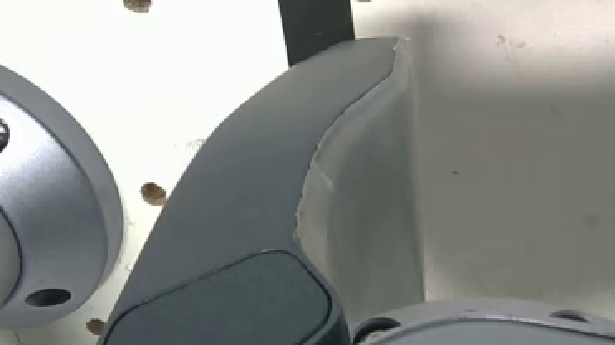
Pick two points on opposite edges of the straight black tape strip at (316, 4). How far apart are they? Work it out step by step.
Real size ≈ 2.0 cm
Edges: (279, 8), (350, 1)
Size in the image = sqrt((350 - 279)^2 + (8 - 1)^2) = 71 px
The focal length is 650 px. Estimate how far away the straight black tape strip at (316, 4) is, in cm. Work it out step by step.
Distance = focal length * real size / size in the image = 650 * 2.0 / 71 = 18.3 cm
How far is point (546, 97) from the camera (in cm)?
18.4
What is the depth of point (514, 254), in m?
0.210
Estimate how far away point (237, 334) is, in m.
0.068
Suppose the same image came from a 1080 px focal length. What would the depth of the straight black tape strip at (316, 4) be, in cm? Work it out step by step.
Distance = focal length * real size / size in the image = 1080 * 2.0 / 71 = 30.4 cm
